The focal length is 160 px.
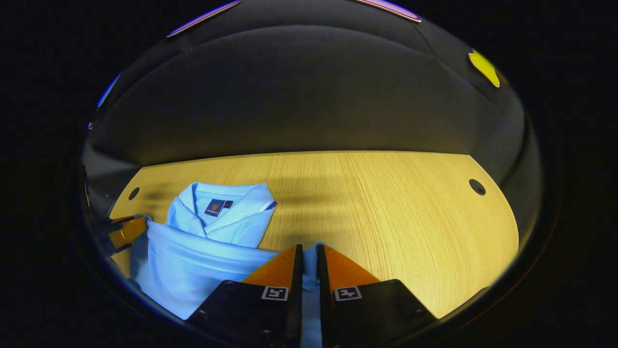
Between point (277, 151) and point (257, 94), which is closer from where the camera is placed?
point (257, 94)

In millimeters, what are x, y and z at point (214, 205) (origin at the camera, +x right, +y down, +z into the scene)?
(-147, 47, 203)

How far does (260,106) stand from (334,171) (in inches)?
6.79

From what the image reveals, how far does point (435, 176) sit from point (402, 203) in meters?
0.123

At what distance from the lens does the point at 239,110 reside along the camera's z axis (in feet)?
0.700

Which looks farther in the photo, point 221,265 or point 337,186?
point 337,186

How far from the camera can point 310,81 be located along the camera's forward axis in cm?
17.7

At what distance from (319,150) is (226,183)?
19.2 cm

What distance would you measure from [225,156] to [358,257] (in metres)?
0.334

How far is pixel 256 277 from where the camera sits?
77mm

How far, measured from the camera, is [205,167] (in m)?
0.282

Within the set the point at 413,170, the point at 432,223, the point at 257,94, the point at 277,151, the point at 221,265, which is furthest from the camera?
the point at 277,151

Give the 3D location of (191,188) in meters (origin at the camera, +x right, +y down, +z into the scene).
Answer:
(-0.203, 0.021, 0.211)

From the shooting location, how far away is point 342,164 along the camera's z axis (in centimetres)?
27.0

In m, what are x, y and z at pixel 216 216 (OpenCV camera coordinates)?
(-0.134, 0.062, 0.189)

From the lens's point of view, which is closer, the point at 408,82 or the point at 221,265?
the point at 221,265

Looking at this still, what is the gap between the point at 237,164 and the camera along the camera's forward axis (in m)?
0.285

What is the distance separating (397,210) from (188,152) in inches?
17.48

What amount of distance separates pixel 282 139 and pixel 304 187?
0.116m

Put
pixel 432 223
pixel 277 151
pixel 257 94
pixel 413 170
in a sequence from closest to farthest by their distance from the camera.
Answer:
pixel 432 223 → pixel 257 94 → pixel 413 170 → pixel 277 151

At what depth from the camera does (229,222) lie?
17.5 centimetres

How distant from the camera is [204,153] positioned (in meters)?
0.297

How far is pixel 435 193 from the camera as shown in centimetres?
19.4
